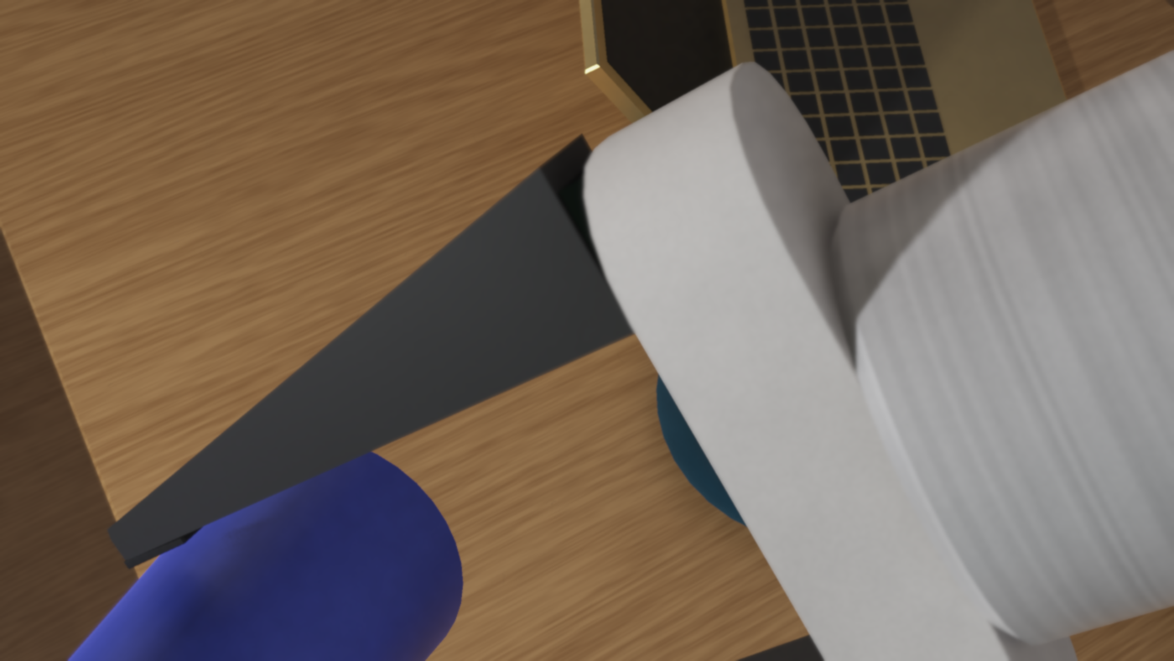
lens-to-pixel (1009, 195) distance: 0.155 m
pixel (618, 257) z-depth: 0.164 m
closer to camera (pixel (1133, 98) vs pixel (1171, 0)): pixel (1133, 98)
lens-to-pixel (1104, 559) distance: 0.150 m
range to pixel (663, 426): 0.639 m
pixel (821, 44) depth (from camera): 0.788 m
